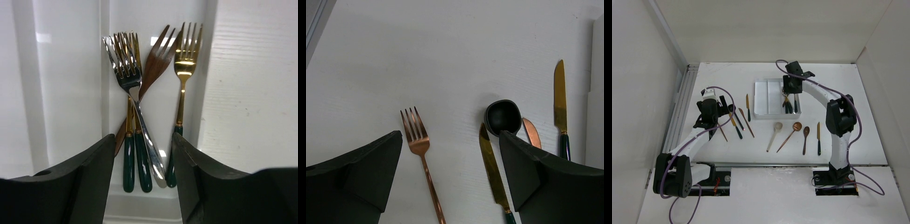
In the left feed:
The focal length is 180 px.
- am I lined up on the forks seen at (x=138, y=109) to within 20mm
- No
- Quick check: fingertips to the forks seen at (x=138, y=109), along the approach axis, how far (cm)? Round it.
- 6cm
